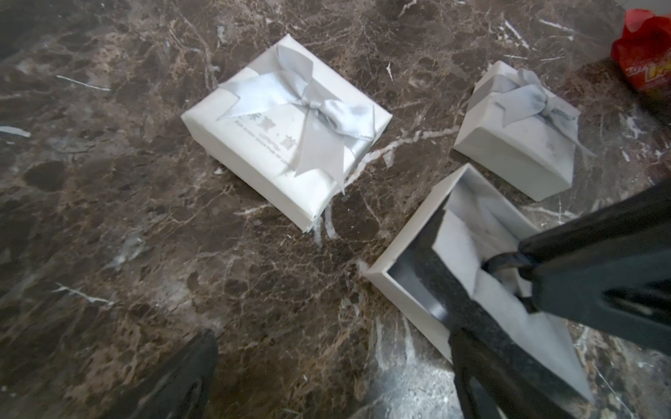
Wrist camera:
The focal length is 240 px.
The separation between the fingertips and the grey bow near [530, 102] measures 7.8 in.
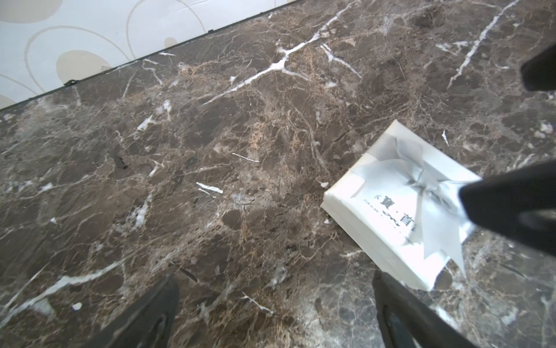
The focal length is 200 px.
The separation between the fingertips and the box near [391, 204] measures 3.6 in.
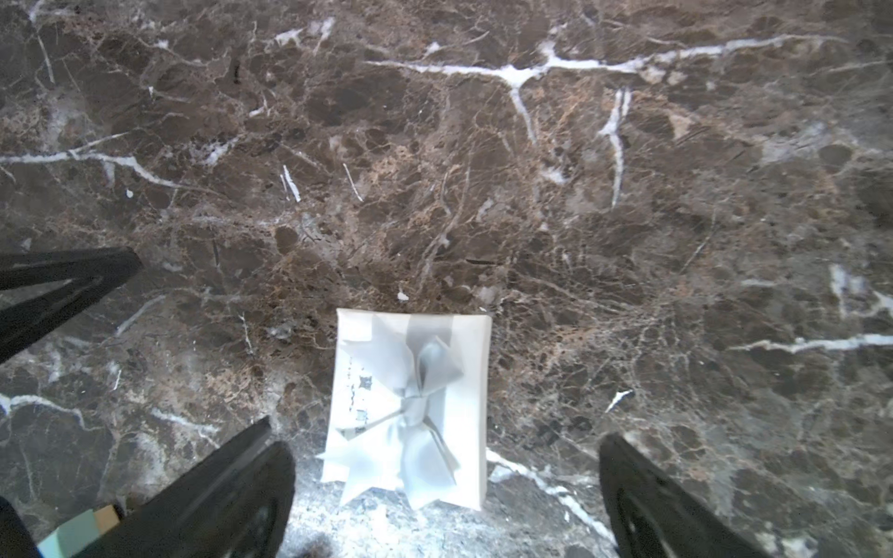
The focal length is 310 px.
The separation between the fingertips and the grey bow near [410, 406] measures 2.2 in.
